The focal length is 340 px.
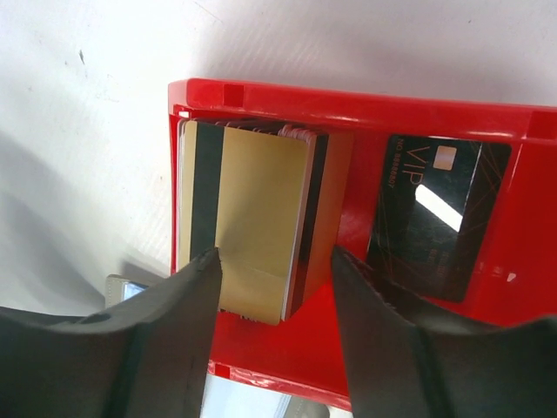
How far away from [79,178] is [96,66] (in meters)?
0.077

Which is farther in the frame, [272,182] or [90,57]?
[90,57]

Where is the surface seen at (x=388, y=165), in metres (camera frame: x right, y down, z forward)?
(0.054, -0.023, 0.167)

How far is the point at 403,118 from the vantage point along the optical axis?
10.0cm

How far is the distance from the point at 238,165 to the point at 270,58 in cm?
8.5

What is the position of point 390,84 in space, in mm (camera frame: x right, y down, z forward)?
(55, -64, 167)

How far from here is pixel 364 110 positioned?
10.3 cm

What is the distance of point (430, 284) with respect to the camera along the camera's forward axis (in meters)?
0.176

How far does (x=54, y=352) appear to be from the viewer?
0.145ft

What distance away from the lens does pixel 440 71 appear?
0.522 feet

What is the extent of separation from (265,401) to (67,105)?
24.7 centimetres

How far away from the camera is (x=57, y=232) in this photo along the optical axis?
25.9 cm

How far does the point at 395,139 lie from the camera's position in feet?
0.530

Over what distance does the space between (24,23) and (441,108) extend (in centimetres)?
25.8

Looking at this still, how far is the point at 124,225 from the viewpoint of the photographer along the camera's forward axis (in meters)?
0.238

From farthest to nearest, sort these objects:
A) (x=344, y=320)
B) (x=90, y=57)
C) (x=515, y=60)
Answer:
(x=90, y=57) → (x=515, y=60) → (x=344, y=320)

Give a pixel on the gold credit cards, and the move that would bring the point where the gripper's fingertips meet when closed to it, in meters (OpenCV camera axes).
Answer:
(261, 200), offset (-0.005, -0.022, -0.022)

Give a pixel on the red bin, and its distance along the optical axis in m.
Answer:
(365, 109), 0.103 m

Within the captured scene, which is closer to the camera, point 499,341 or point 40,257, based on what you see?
point 499,341
